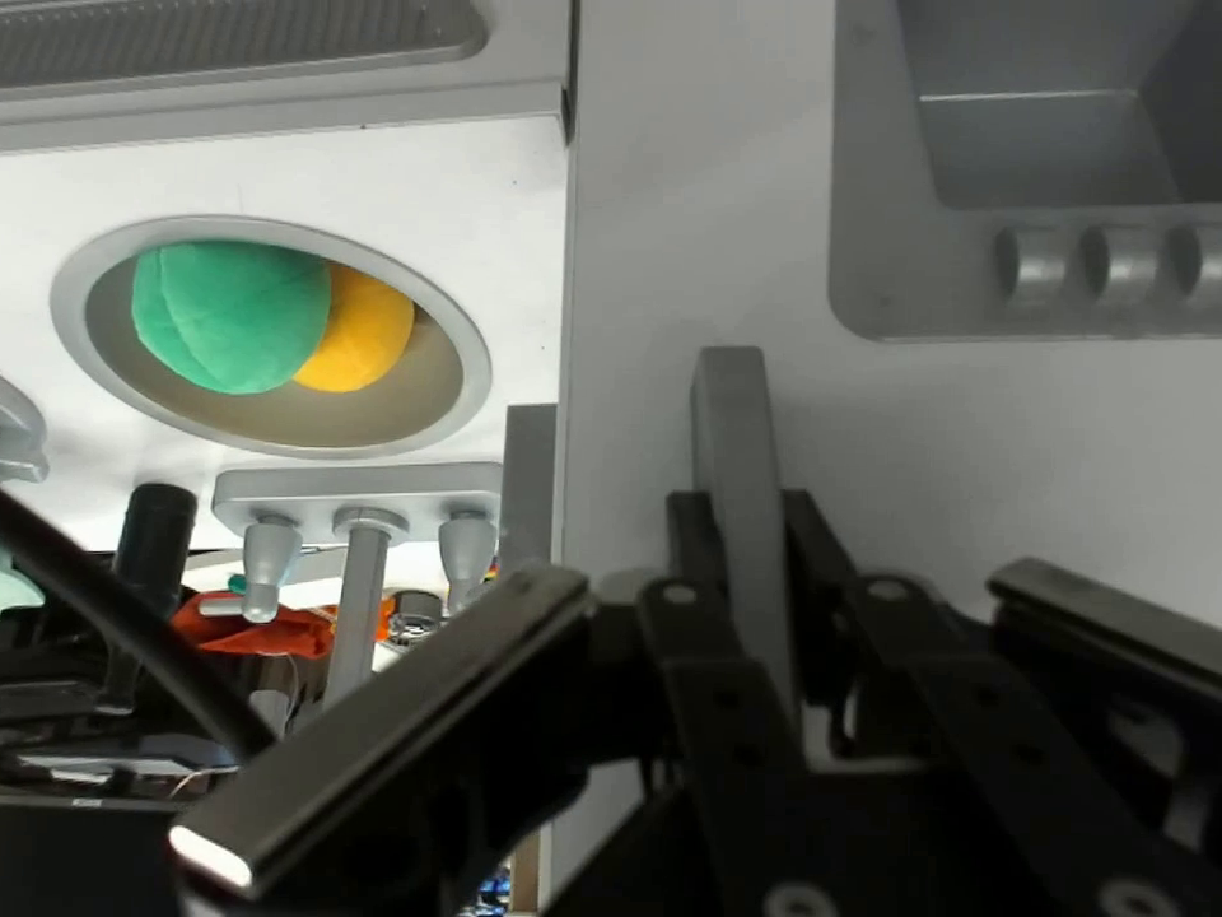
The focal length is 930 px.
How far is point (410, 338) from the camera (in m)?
0.384
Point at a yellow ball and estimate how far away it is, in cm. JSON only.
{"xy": [369, 316], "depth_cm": 36.2}
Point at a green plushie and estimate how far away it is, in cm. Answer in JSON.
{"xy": [233, 297], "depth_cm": 30.9}
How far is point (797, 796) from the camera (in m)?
0.082
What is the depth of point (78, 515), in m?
0.505
